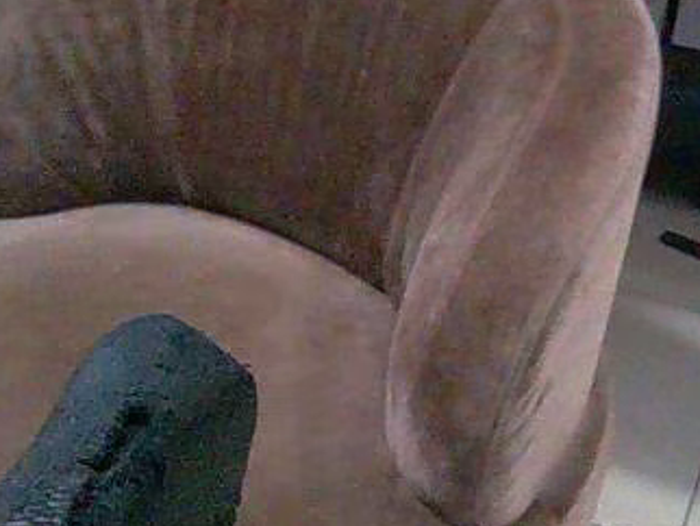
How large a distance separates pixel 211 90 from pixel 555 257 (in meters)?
0.504

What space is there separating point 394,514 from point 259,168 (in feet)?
1.389

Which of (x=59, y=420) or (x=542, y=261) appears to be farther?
(x=542, y=261)

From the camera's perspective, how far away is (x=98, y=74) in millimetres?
956

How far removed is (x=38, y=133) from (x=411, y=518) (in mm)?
589

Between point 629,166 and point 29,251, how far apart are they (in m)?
0.586

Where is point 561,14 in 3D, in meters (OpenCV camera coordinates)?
(0.161, -0.188, 0.659)

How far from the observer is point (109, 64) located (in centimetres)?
95.3

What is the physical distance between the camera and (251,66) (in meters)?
0.899

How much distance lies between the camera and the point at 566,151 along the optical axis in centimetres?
56.7

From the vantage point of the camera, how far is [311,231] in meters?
0.904

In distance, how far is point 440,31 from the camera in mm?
757

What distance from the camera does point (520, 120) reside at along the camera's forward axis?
0.600 metres

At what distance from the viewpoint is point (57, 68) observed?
94.9 cm

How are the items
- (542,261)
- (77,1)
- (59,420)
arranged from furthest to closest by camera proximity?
1. (77,1)
2. (542,261)
3. (59,420)

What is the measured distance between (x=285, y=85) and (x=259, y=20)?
7.0 cm

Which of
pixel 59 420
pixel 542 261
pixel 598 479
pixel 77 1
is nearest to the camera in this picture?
pixel 59 420

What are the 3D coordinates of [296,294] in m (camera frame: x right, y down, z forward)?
(-0.048, 0.031, 0.836)

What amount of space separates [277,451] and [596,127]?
0.329m

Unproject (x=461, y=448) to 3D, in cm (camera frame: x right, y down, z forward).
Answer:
(7.2, 11.9, 55.4)

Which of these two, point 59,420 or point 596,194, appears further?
point 596,194

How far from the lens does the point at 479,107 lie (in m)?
0.645
